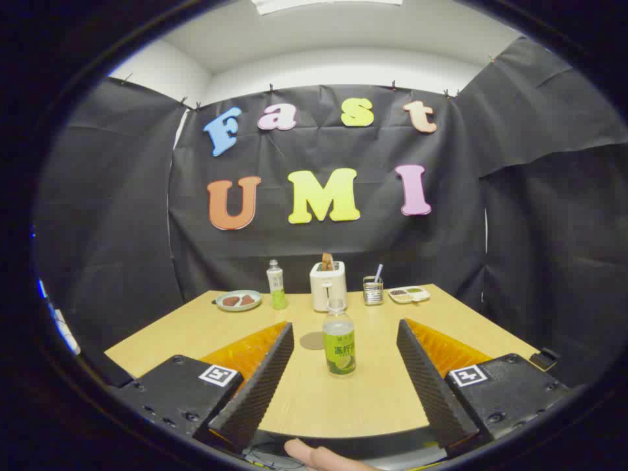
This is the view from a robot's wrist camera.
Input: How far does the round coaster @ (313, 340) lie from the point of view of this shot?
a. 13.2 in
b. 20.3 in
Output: b. 20.3 in
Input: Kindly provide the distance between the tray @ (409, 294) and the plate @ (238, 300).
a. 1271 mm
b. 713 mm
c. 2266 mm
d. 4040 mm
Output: b. 713 mm
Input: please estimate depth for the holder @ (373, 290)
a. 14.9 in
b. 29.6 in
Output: b. 29.6 in
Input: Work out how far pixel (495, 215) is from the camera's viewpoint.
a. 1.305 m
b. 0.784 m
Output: b. 0.784 m
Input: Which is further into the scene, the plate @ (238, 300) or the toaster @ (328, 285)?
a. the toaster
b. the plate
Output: b. the plate
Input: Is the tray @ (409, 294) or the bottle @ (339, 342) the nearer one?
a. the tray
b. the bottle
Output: b. the bottle
